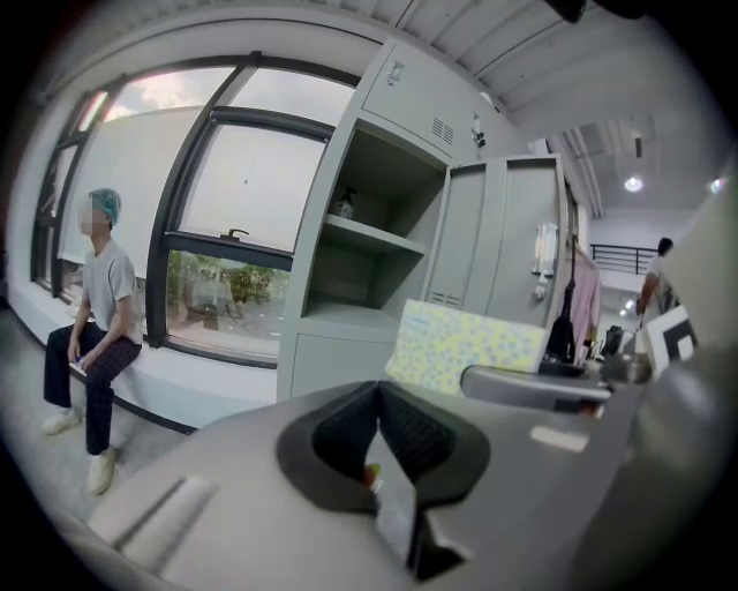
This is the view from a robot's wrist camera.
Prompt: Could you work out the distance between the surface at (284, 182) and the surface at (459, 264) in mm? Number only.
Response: 995

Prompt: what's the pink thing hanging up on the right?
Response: a piece of clothing

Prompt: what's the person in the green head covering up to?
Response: sitting on the window ledge

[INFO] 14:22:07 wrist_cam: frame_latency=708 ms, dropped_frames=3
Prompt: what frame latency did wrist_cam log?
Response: The logged frame latency was 708 ms.

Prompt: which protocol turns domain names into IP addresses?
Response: DNS

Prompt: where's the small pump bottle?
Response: It's on a shelf inside the open locker.

